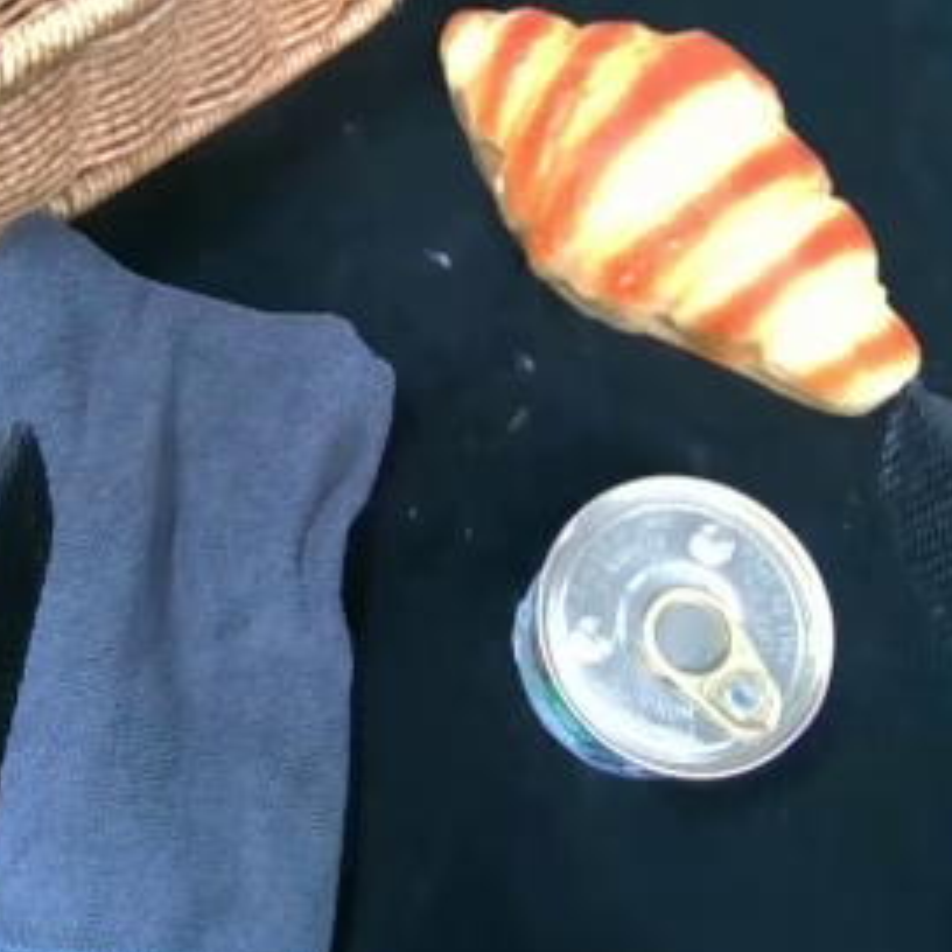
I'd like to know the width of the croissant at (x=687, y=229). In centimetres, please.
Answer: That'd be about 7.2 cm.
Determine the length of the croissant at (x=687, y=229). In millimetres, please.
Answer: It's 124 mm long.
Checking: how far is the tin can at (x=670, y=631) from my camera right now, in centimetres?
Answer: Estimated at 24.6 cm.
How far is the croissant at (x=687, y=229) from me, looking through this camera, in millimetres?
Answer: That's 281 mm.
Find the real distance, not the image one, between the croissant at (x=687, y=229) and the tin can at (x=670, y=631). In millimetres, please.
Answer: They're about 102 mm apart.
